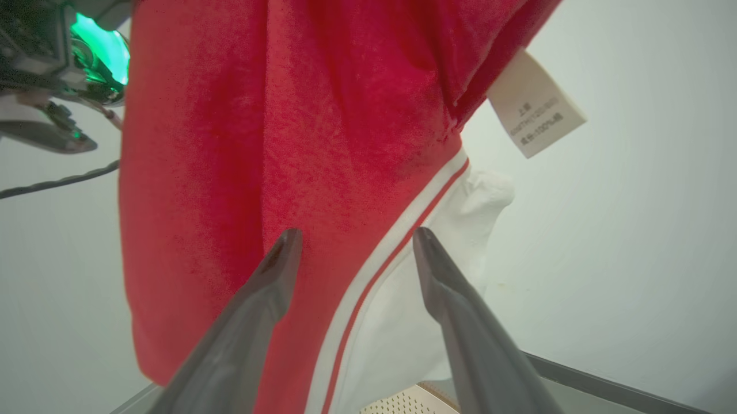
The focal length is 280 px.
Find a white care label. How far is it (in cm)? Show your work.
Location: (535, 112)
Edge pixels: (503, 129), (556, 83)
Size in pixels = sqrt((556 - 503)^2 + (129 - 83)^2) = 70 px
True size: about 3.0 cm
Distance from the camera = focal length * true size / size in pixels = 280 * 3.0 / 70 = 12.0 cm
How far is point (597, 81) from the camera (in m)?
0.370
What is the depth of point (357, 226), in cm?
12.9
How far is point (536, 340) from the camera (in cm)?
58.7
